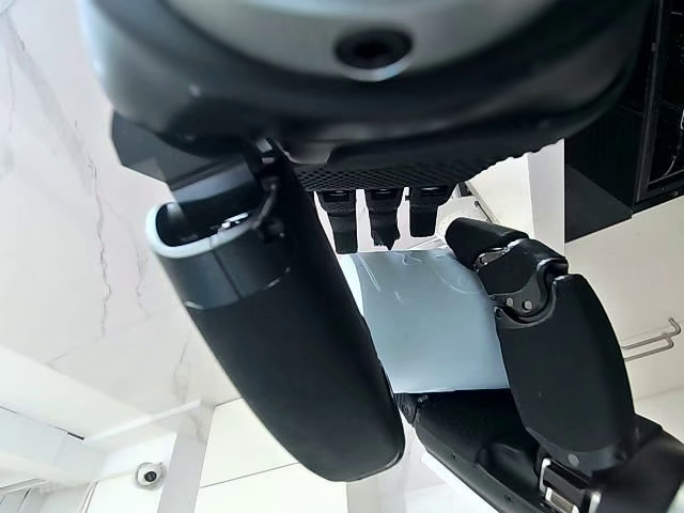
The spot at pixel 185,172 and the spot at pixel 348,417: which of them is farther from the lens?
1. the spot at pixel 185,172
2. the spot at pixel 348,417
2
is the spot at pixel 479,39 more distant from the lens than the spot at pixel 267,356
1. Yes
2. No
2
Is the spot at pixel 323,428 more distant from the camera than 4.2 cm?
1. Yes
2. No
1
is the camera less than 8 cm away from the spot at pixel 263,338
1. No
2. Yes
2
